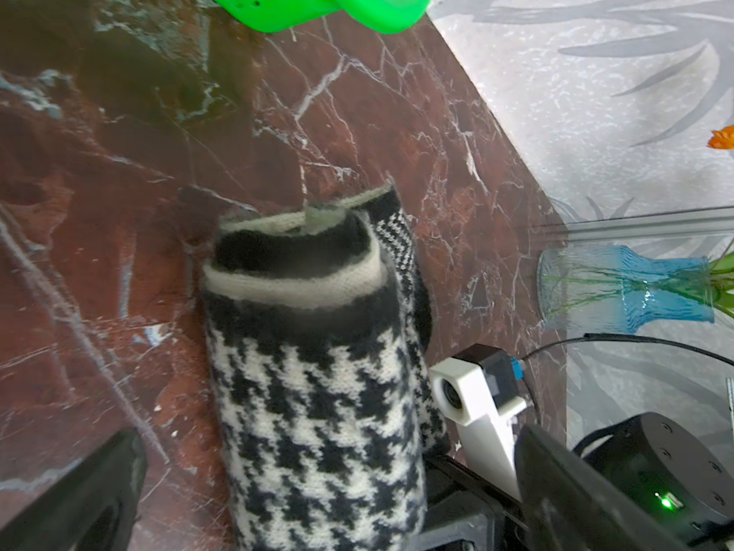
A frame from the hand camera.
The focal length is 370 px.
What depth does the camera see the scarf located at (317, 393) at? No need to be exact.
Roughly 6 in.
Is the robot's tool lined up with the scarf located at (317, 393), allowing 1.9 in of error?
Yes.
